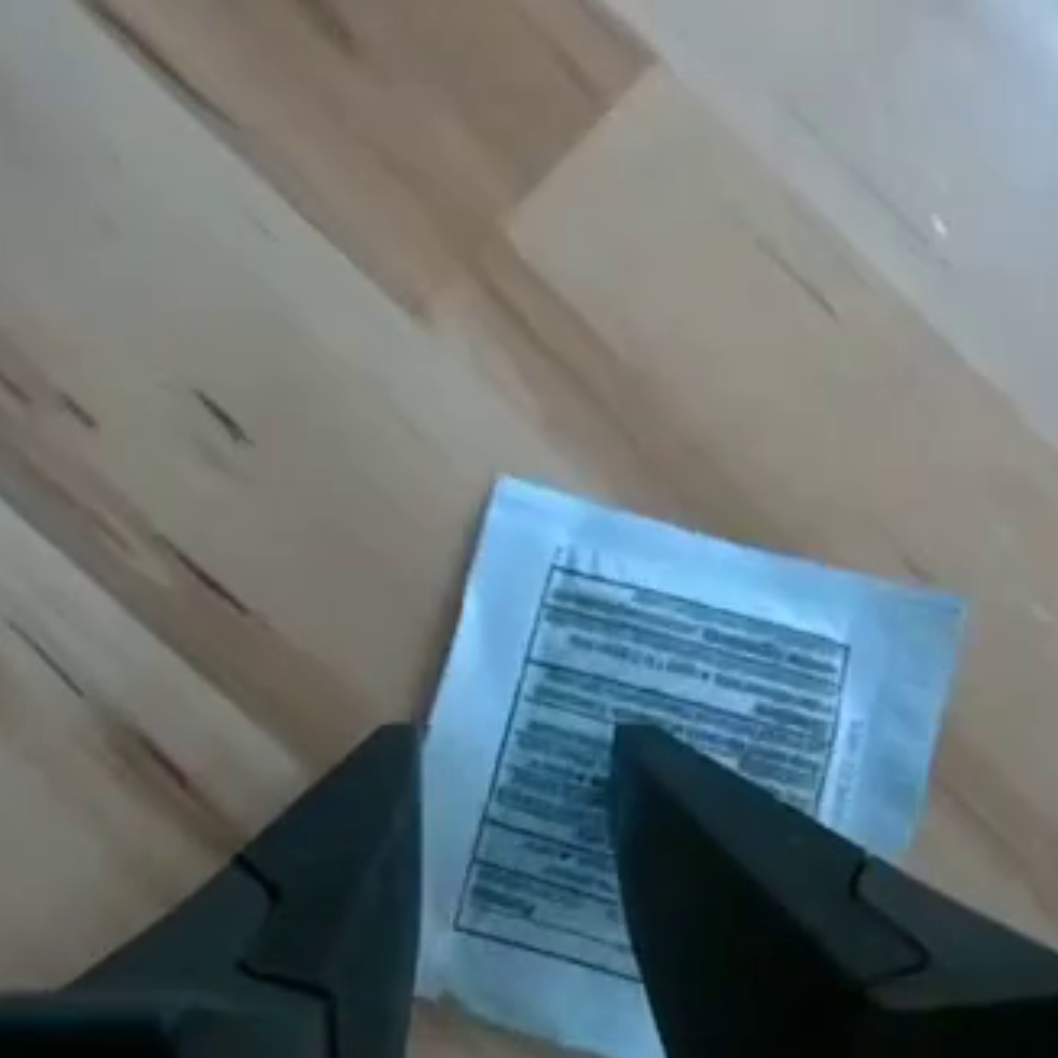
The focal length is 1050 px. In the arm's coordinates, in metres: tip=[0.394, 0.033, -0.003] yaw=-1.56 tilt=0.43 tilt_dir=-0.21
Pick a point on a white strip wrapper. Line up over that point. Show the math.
White strip wrapper: pixel (639, 619)
Where the gripper would land: (521, 753)
Gap right in the picture ~ 0.014 m
Gap up in the picture ~ 0.015 m
Picture right, in the arm's axes = (cos(yaw), sin(yaw)) = (cos(-1.56), sin(-1.56)) = (0.011, -1.000)
Picture up, in the arm's axes = (-sin(yaw), cos(yaw)) = (1.000, 0.011)
Move = gap right * picture right + gap up * picture up = 0.014 * (0.011, -1.000) + 0.015 * (1.000, 0.011) = (0.015, -0.014) m
Goal = tip + move = (0.394, 0.033) + (0.015, -0.014) = (0.409, 0.019) m
Length of the move = sqrt(0.015**2 + (-0.014)**2) = 0.021 m
Lined up to begin with (within 0.02 m)? 0.021 >= 0.02, so no
